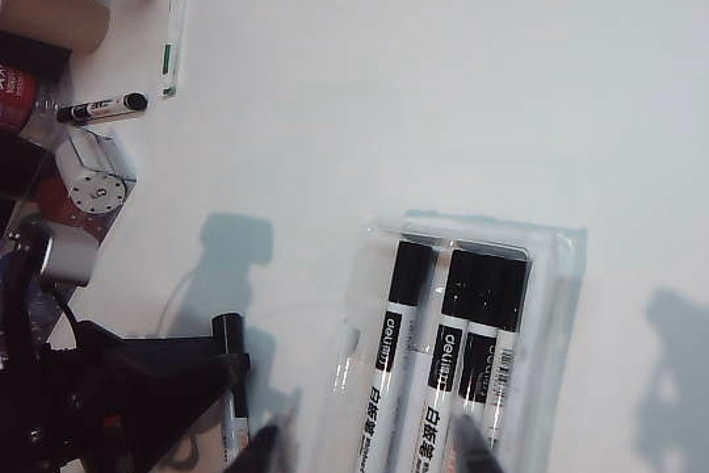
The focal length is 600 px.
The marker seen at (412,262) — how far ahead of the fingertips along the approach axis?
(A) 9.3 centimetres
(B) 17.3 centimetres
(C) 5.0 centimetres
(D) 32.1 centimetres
B

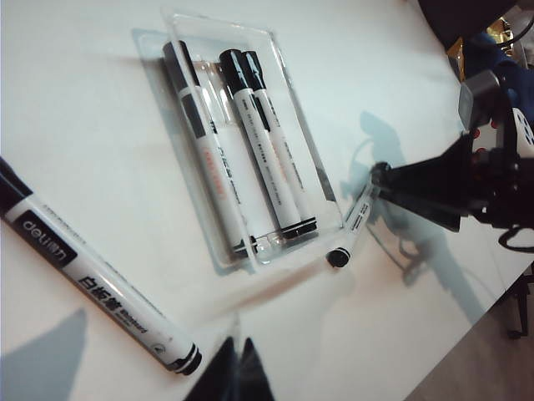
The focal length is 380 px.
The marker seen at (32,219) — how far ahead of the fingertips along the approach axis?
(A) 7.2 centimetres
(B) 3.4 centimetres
A

